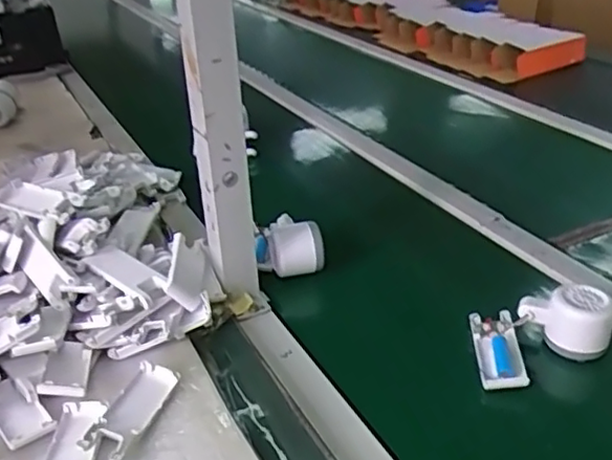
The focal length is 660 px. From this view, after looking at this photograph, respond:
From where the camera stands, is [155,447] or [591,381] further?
[591,381]

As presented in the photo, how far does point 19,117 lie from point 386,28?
0.940 m

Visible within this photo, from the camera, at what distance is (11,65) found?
1.319 meters

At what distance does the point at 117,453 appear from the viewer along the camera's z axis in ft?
1.665

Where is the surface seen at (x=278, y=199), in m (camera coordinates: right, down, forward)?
(-0.049, -0.054, 1.162)

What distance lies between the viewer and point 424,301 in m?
1.013

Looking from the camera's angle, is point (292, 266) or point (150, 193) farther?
point (150, 193)

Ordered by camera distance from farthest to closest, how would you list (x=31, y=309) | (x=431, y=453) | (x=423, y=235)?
(x=423, y=235), (x=431, y=453), (x=31, y=309)

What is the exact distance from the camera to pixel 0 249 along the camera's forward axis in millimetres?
638

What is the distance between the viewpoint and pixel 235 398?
588 millimetres

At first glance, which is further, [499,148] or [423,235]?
[499,148]

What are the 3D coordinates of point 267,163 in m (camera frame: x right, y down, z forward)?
(-0.064, -0.110, 1.098)

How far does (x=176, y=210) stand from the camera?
0.894m

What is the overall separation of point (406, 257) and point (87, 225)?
19.40 inches

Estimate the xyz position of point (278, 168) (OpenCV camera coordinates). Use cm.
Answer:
(-4.8, -10.6, 112.8)

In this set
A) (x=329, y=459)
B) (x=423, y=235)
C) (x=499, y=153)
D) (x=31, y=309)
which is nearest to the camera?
(x=329, y=459)

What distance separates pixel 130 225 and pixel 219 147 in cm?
17.7

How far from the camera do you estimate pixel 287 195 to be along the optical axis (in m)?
1.179

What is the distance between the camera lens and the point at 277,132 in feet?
3.664

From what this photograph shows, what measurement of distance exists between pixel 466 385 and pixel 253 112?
0.562 m

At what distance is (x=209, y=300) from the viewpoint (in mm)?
638

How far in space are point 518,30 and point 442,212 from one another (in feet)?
3.055

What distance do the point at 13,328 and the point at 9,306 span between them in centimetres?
2.3
